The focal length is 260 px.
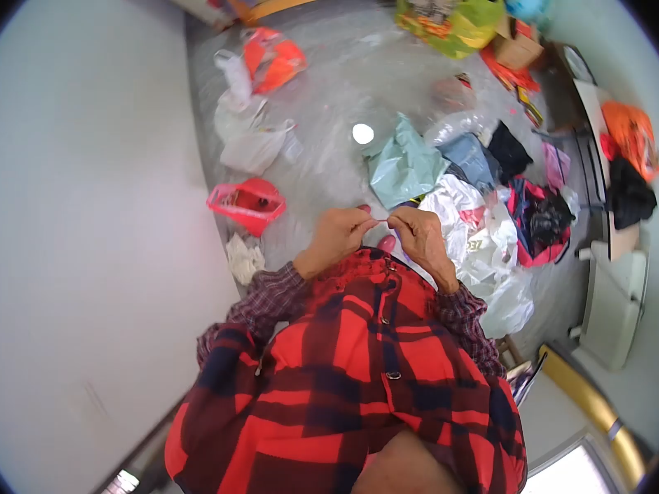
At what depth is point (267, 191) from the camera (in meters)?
1.137

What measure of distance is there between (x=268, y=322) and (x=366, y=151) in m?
0.966

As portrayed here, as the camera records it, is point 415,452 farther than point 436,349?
No

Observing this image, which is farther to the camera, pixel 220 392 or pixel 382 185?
pixel 382 185

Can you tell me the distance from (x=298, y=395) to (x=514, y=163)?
1.476 meters

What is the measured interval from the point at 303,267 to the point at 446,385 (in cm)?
25.2

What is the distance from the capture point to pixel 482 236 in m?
1.078

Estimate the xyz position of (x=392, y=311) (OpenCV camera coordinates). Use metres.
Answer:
(0.095, 0.095, 0.363)

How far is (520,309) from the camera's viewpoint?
3.143ft

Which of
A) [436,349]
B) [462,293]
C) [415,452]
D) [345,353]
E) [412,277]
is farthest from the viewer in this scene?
[412,277]

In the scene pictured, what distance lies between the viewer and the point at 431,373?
22.9cm

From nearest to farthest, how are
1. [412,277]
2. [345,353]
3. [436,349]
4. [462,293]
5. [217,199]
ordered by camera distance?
[345,353], [436,349], [462,293], [412,277], [217,199]

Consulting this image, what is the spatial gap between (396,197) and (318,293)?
81.9cm

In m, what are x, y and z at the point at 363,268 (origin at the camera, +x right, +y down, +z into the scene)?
(0.058, 0.036, 0.433)

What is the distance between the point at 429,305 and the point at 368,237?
0.944 metres

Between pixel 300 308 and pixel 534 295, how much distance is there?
55.98 inches

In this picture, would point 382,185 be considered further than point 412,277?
Yes

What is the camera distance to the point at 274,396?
18.9 centimetres

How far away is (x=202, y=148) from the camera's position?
1264mm

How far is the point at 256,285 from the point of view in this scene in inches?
15.57

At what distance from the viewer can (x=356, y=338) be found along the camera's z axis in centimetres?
26.5

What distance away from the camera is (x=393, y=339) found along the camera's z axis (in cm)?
30.3

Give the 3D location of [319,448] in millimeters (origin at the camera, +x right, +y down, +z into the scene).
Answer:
(-6, 137, 134)
